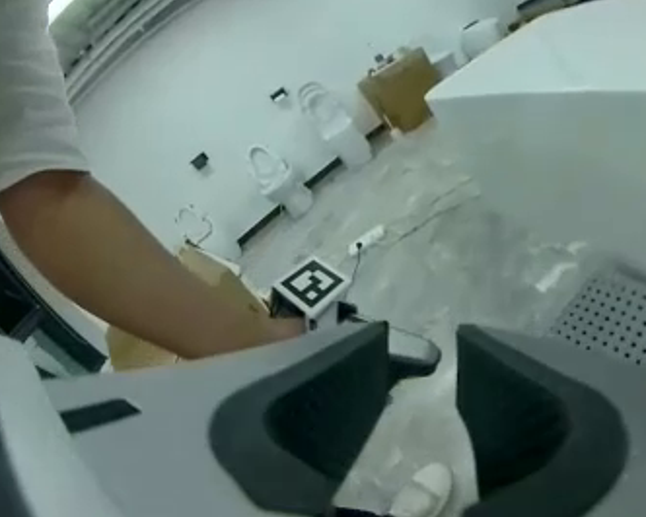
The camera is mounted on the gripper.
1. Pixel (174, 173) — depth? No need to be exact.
126 in.
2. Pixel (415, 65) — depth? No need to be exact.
87 in.
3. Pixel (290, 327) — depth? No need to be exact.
13 in.
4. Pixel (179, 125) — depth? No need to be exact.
118 in.
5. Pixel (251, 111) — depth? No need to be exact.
118 in.
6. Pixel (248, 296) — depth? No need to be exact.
59 in.
